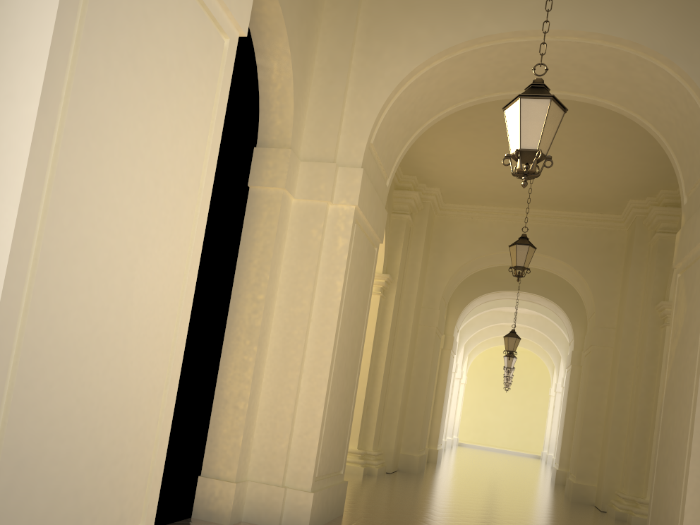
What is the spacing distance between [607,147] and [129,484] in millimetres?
10527

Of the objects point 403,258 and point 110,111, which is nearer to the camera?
point 110,111

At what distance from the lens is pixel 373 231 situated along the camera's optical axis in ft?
25.8

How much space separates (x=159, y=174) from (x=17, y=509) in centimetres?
176

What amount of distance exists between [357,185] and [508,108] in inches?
88.0

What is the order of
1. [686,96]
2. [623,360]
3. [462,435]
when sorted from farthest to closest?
[462,435]
[623,360]
[686,96]

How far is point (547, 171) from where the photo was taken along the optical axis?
12.8 metres

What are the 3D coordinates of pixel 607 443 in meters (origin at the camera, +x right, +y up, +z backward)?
(5.48, -3.82, -12.69)

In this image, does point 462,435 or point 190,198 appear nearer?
point 190,198

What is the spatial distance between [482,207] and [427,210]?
58.6 inches

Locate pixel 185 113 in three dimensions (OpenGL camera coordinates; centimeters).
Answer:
(-90, 80, -355)

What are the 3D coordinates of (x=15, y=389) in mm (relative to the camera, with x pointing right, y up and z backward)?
(-1332, -505, -2421)

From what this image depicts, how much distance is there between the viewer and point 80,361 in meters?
2.78

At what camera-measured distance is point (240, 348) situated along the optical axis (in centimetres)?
647

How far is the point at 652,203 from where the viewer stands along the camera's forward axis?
1320 centimetres

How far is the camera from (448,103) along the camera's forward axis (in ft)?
27.1

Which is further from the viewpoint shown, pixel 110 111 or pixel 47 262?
pixel 110 111

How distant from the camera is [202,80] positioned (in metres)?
3.69

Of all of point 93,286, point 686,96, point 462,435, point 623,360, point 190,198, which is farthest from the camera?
point 462,435

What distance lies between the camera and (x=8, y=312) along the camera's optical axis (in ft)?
7.81

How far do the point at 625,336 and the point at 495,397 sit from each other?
27828mm

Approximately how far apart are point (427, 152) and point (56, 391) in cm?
1092

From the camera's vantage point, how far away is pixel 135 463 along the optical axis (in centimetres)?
322
